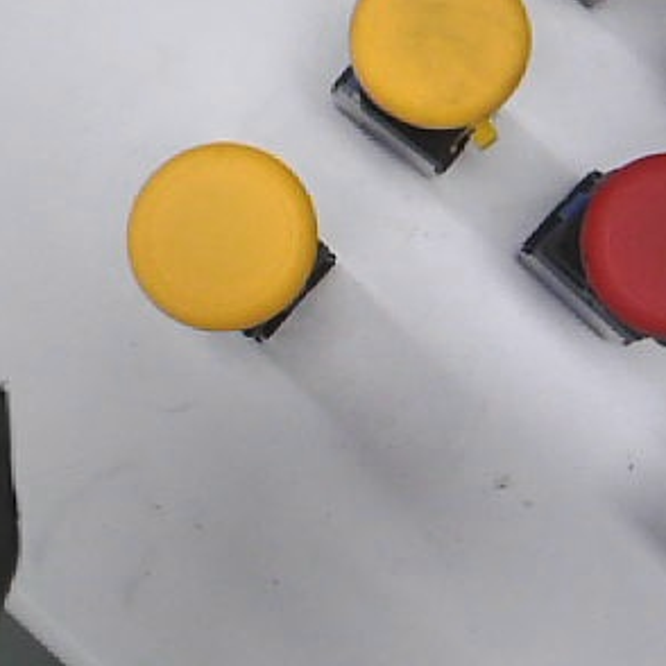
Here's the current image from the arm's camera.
[request] how wide the yellow button at column 223, row 220 is? Give it in m.
[reply] 0.037 metres
[request] The yellow button at column 223, row 220 is how far from the camera? Give it in m.
[reply] 0.222 metres
